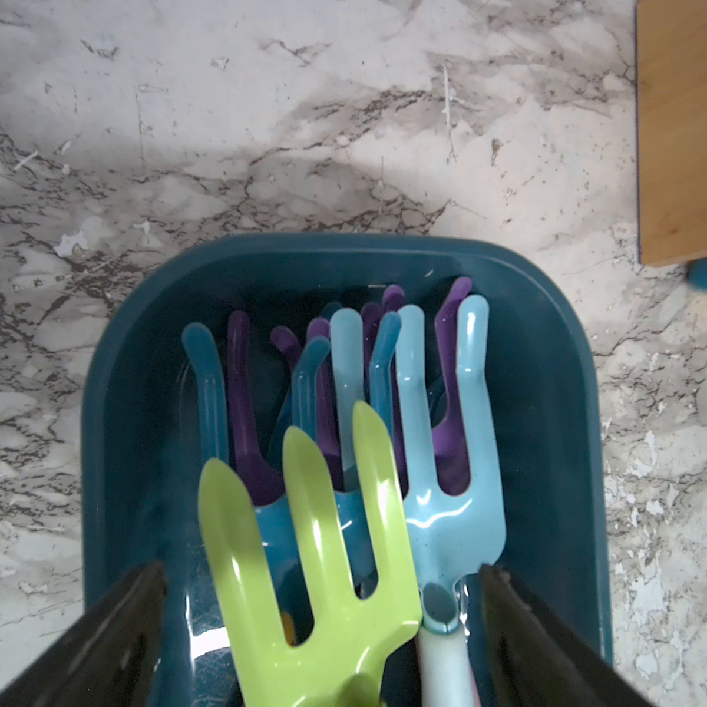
Up or down, going by the wrist camera, to point the end effector at the green fork seen at (x=326, y=671)?
Answer:
Down
